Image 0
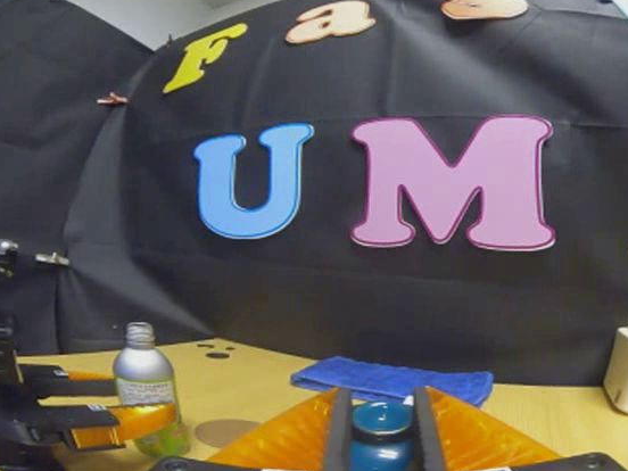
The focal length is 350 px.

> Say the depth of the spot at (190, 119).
35 inches
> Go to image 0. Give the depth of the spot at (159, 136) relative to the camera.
37 inches
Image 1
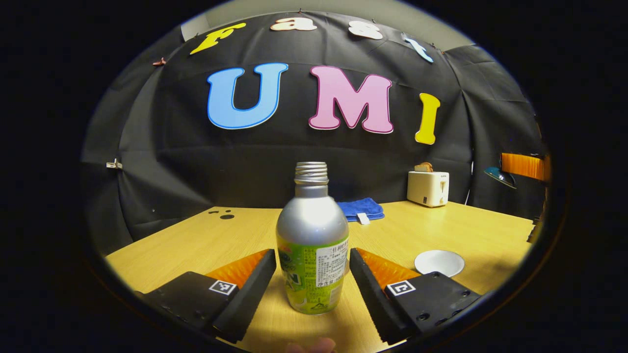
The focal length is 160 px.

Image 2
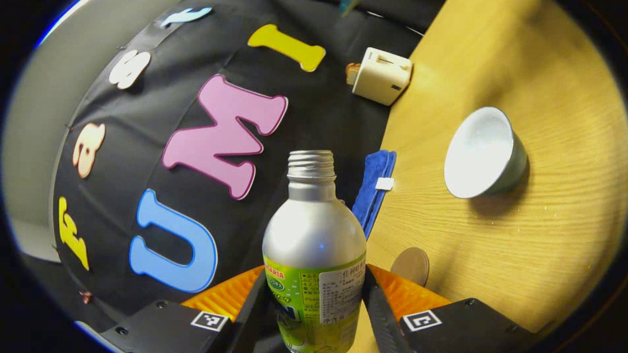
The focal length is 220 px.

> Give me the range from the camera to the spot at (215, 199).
22 inches
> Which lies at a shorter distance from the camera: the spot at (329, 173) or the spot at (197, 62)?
the spot at (329, 173)
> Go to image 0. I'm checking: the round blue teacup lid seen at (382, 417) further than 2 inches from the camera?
yes
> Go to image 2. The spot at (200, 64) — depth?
23 inches
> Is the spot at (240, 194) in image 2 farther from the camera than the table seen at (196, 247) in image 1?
yes
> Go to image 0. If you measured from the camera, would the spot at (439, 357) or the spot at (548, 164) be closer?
the spot at (548, 164)
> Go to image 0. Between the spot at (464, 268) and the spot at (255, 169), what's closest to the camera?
the spot at (464, 268)
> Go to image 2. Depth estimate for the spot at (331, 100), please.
25 inches
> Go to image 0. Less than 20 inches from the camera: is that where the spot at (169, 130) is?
no
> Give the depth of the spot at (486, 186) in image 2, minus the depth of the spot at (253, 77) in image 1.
-14 inches
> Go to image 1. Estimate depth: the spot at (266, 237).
14 inches
